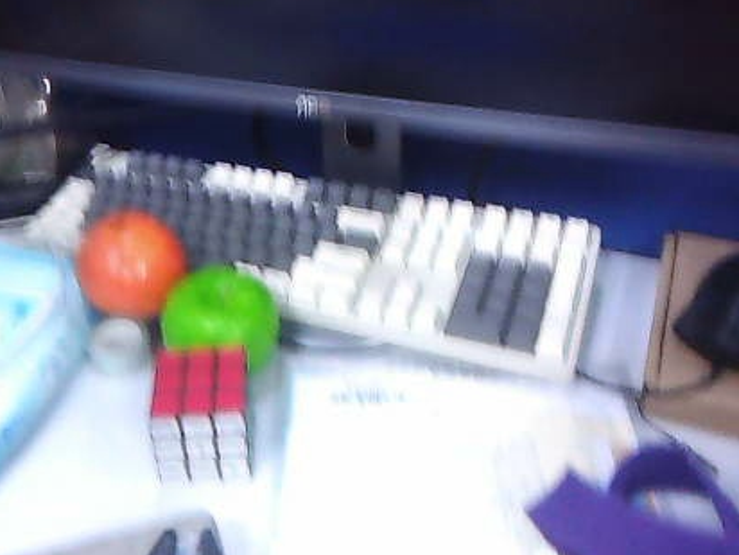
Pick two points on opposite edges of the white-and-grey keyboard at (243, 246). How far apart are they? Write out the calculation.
Real span ≈ 43.3 cm
Opposite edges: (38, 214), (587, 302)
Apparent span = √((587 - 38)² + (302 - 214)²) = 556 px
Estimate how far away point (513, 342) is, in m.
0.519
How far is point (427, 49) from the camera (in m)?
0.470
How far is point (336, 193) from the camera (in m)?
0.650
